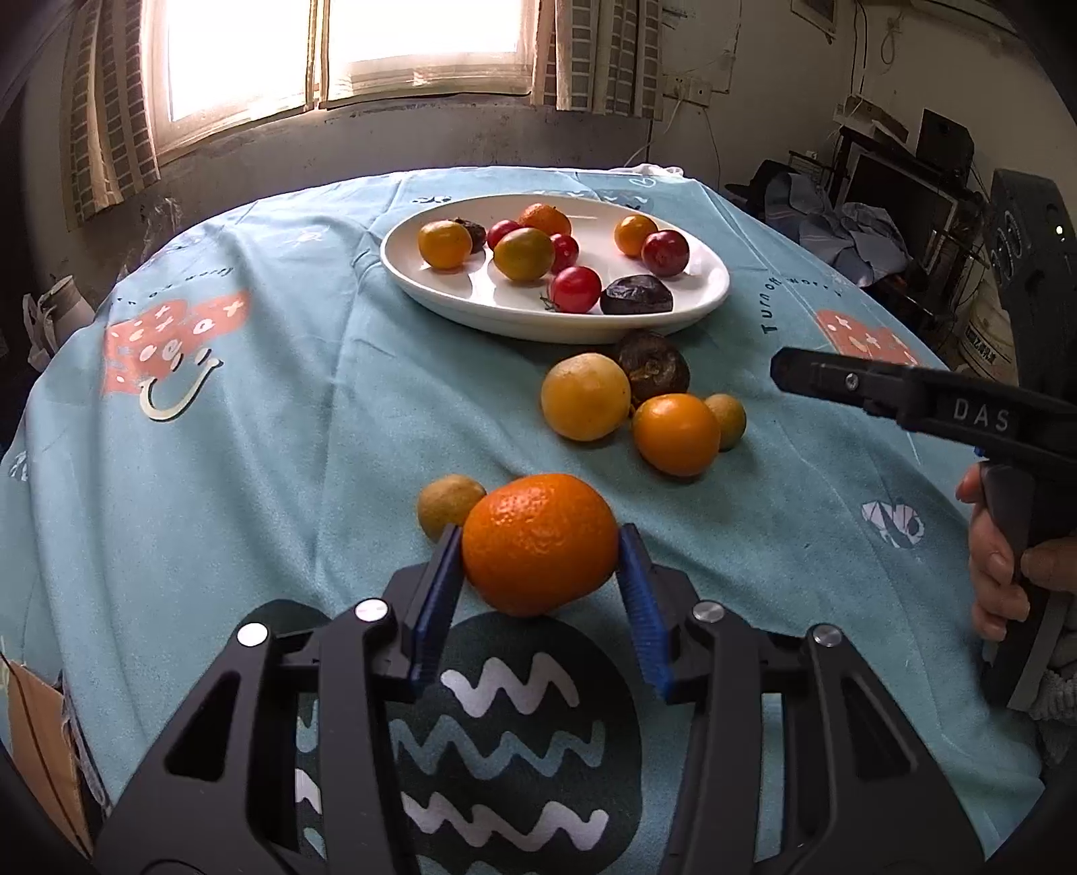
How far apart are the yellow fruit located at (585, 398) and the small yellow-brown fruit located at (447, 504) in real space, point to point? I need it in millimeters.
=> 70
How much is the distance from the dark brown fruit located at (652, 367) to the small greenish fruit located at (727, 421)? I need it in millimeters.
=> 45
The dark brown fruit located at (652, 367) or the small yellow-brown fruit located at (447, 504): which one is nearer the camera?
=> small yellow-brown fruit
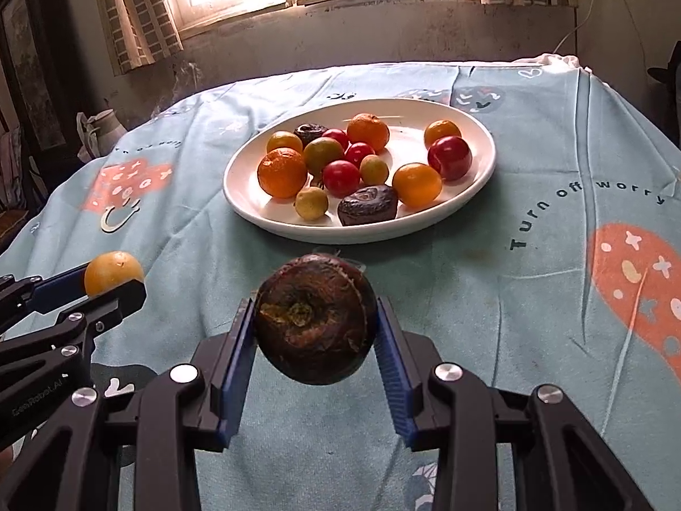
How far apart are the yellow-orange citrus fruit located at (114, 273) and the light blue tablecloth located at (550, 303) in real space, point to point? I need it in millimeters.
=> 253
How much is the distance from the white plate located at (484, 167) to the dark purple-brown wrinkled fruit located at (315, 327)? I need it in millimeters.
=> 222
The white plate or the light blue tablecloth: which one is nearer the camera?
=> light blue tablecloth
